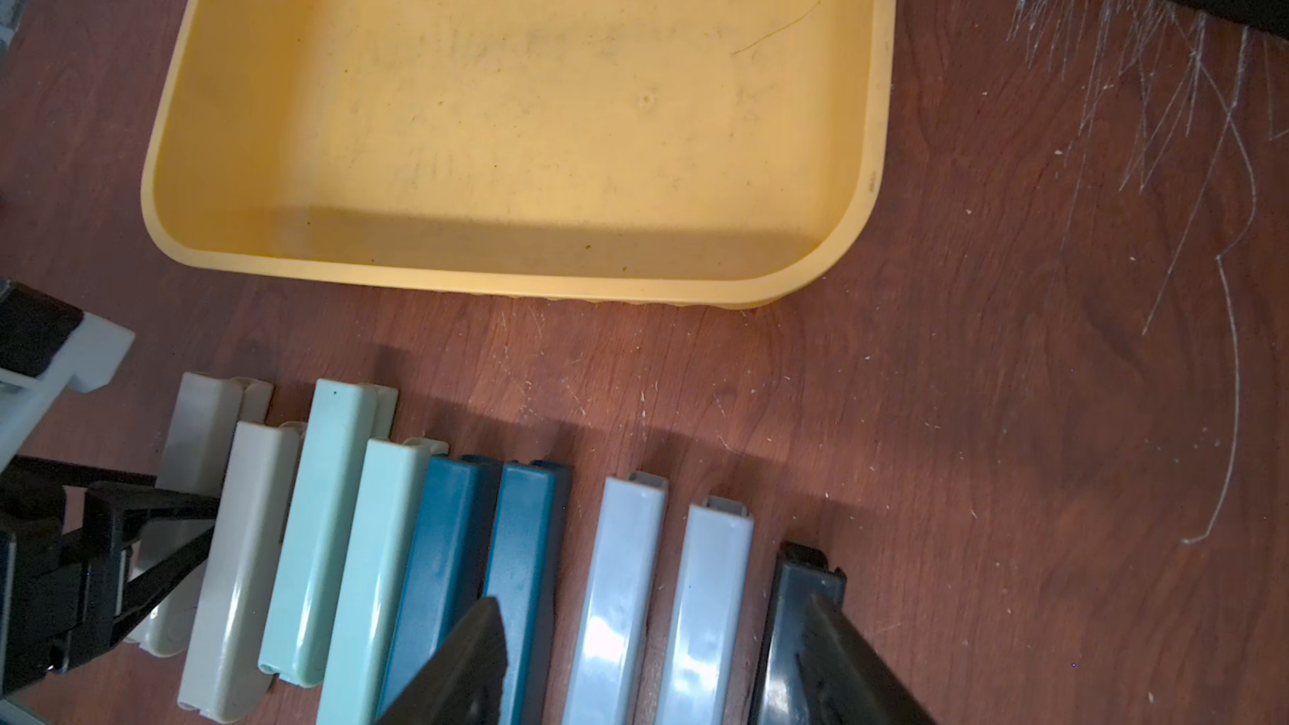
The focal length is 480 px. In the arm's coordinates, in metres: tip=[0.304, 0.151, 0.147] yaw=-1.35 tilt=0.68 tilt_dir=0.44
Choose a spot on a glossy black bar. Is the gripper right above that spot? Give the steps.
Glossy black bar: pixel (783, 657)
Going straight down, the gripper lands at: (706, 542)
Gap right in the picture ≈ 0.029 m
Gap up in the picture ≈ -0.038 m
Picture right, in the arm's axes = (cos(yaw), sin(yaw)) = (cos(-1.35), sin(-1.35)) = (0.219, -0.976)
Picture up, in the arm's axes = (-sin(yaw), cos(yaw)) = (0.976, 0.219)
Move = gap right × picture right + gap up × picture up = 0.029 × (0.219, -0.976) + (-0.038) × (0.976, 0.219) = (-0.031, -0.037) m
Goal = tip + move = (0.304, 0.151) + (-0.031, -0.037) = (0.273, 0.114) m
Distance to move = √((-0.031)² + (-0.037)²) = 0.048 m
Lined up (within 0.02 m)? 0.048 ≥ 0.02, so no
